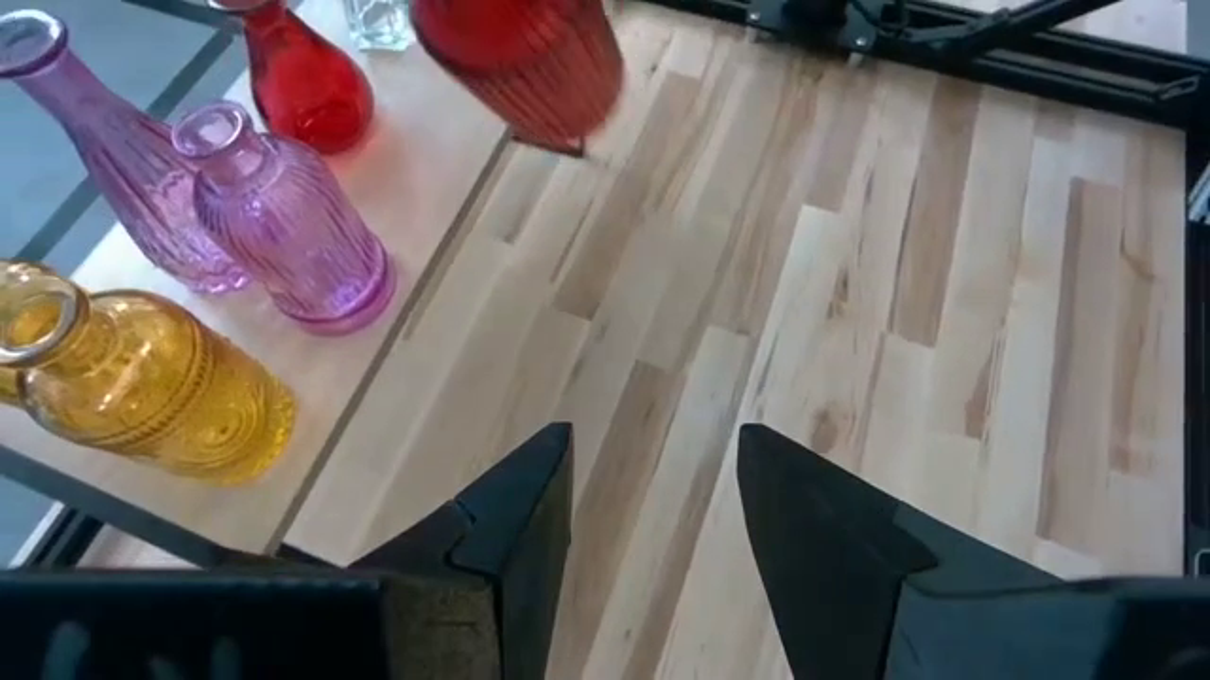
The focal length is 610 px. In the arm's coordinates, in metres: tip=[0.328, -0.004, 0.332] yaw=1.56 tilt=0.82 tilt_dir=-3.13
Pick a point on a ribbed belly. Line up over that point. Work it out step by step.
Ribbed belly: pixel (520, 67)
Going straight down, the gripper lands at: (639, 604)
Error right in the picture ~ -0.041 m
Error up in the picture ~ 0.141 m
Picture right, in the arm's axes = (cos(yaw), sin(yaw)) = (cos(1.56), sin(1.56)) = (0.011, 1.000)
Picture up, in the arm's axes = (-sin(yaw), cos(yaw)) = (-1.000, 0.011)
Move = error right * picture right + error up * picture up = -0.041 * (0.011, 1.000) + 0.141 * (-1.000, 0.011) = (-0.141, -0.039) m
New position = tip + move = (0.328, -0.004) + (-0.141, -0.039) = (0.187, -0.043) m
Distance to move = sqrt((-0.141)**2 + (-0.039)**2) = 0.146 m
Lined up already (within 0.02 m)? 0.146 >= 0.02, so no
